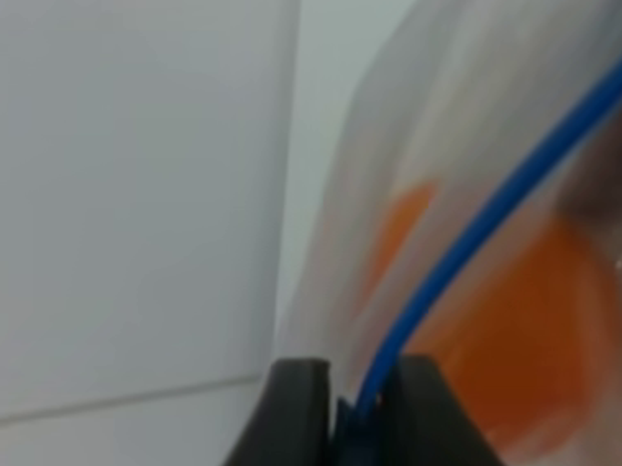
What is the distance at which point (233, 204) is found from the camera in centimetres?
42.6

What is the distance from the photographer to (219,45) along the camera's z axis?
42.2 cm

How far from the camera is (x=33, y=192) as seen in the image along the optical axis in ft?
1.500

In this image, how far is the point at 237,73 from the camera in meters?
0.421

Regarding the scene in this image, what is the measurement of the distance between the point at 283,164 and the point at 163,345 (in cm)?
11.6

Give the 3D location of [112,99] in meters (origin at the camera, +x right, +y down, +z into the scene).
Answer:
(-0.089, -0.060, 0.448)

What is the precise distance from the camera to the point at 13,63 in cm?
44.3

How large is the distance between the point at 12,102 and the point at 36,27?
0.116 ft

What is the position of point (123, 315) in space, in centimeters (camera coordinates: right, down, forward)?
(-8.8, 3.9, 47.5)

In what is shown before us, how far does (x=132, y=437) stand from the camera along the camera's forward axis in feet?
1.621

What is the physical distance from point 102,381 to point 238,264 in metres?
0.114

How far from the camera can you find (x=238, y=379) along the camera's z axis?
1.415 feet

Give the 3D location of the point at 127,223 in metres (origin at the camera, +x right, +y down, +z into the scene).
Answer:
(-0.085, -0.004, 0.461)

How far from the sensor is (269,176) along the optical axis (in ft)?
1.344

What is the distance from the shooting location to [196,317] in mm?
448

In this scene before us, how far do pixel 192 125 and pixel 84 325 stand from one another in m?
0.113

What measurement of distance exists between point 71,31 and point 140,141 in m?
0.057
